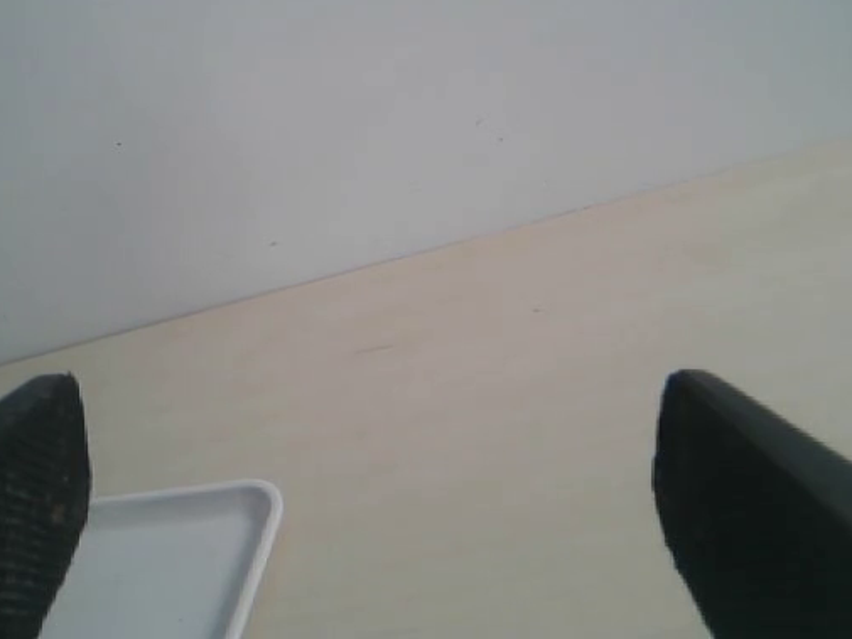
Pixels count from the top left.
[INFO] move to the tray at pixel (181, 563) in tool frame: Left: 96 millimeters, down: 264 millimeters, forward: 252 millimeters.
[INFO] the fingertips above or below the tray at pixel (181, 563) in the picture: Above.
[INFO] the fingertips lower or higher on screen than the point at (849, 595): Higher.
